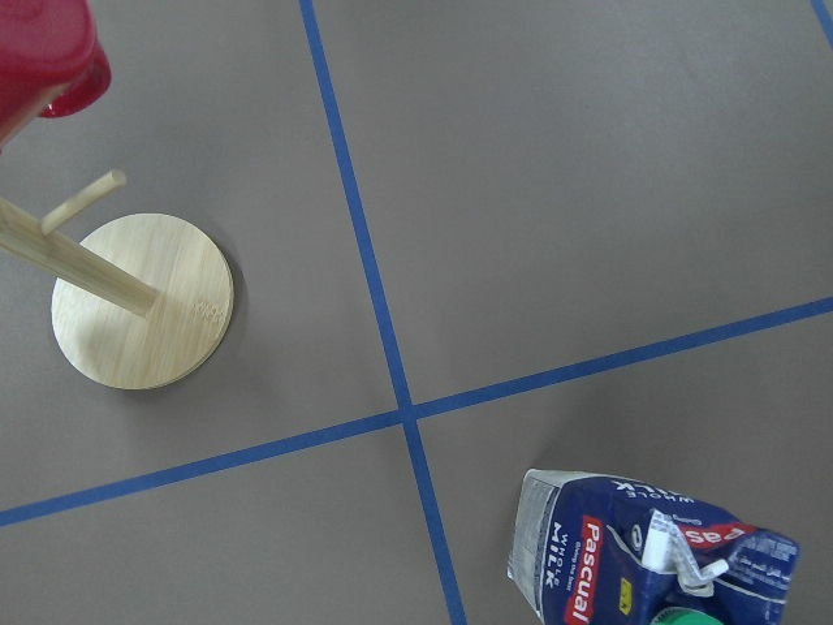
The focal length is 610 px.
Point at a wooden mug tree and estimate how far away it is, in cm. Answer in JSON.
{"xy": [143, 296], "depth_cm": 41.3}
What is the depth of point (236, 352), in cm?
43.1
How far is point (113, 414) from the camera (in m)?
0.423
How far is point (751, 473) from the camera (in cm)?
41.0
